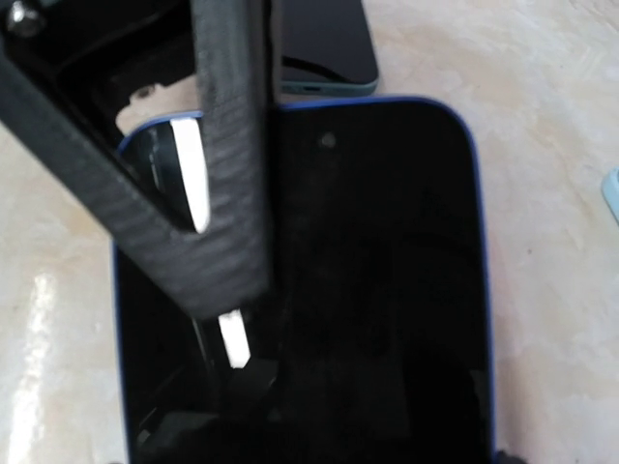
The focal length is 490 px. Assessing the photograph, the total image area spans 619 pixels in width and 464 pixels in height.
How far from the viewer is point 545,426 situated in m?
0.17

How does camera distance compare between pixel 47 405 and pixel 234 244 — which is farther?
pixel 47 405

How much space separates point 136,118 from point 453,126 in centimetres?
17.3

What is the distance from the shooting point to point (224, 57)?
0.08 m

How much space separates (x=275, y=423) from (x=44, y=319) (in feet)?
0.38

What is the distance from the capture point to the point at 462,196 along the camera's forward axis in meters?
0.09

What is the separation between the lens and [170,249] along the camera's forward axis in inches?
3.23

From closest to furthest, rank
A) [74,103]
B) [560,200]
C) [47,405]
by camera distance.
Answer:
[74,103]
[47,405]
[560,200]

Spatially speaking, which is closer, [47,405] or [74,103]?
[74,103]

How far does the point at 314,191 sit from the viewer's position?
0.09m

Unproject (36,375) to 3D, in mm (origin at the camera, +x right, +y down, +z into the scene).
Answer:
(-92, 49, 153)

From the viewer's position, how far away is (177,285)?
83 mm

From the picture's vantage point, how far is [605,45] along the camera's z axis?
0.32 metres

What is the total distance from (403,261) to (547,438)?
4.98 inches

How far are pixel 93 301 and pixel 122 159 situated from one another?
0.10 meters

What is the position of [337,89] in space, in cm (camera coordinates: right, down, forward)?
(1.6, -7.1, 24.0)

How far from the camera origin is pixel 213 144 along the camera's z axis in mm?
80

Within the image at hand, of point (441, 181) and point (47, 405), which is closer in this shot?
point (441, 181)

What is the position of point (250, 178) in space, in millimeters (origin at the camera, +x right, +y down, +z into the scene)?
(-9, -9, 81)

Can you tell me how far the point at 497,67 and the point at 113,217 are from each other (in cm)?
26.5

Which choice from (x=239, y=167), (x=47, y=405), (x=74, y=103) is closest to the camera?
(x=239, y=167)

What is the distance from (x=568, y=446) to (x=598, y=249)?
9.7 centimetres

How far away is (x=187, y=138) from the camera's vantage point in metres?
0.09
